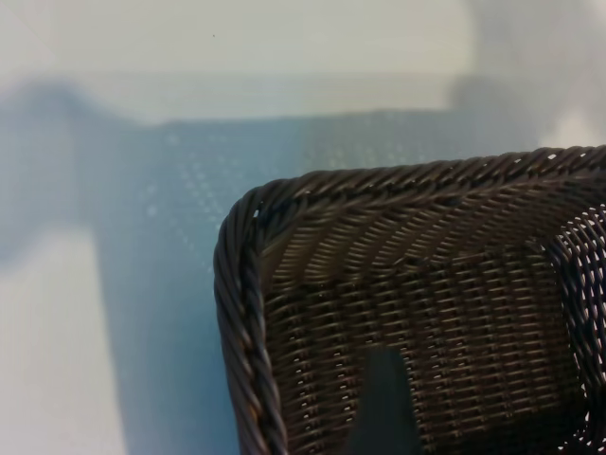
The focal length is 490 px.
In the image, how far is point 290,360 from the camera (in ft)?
1.041

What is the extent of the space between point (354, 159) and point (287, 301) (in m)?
0.131

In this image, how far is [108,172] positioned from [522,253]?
0.331 meters

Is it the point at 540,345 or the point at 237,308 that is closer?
the point at 237,308

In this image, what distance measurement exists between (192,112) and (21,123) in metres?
0.103

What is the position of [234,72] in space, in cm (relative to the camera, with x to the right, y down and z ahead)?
(-5.4, -10.3, 36.0)

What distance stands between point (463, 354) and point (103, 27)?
34.3 centimetres

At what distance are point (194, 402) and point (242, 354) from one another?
13.2 centimetres

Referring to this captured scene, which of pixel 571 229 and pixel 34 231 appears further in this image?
pixel 571 229

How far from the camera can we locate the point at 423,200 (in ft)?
0.828

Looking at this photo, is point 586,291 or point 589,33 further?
point 589,33

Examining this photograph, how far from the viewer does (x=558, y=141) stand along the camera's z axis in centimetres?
50.3

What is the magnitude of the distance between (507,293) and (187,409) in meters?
0.264

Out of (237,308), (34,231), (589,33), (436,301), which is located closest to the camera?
(237,308)

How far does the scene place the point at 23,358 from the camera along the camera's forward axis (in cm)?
26.6

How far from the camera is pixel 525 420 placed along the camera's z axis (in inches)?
15.15

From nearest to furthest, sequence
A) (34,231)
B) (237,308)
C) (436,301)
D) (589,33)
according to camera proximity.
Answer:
(237,308) → (34,231) → (436,301) → (589,33)

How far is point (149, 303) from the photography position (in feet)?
0.985

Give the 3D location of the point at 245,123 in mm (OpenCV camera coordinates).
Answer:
(-45, -65, 355)

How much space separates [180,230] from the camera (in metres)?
0.318

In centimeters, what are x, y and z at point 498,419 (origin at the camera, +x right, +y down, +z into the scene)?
(14.4, 15.5, 37.4)

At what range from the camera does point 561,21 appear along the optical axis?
1.808 feet

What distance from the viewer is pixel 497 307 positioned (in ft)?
1.301
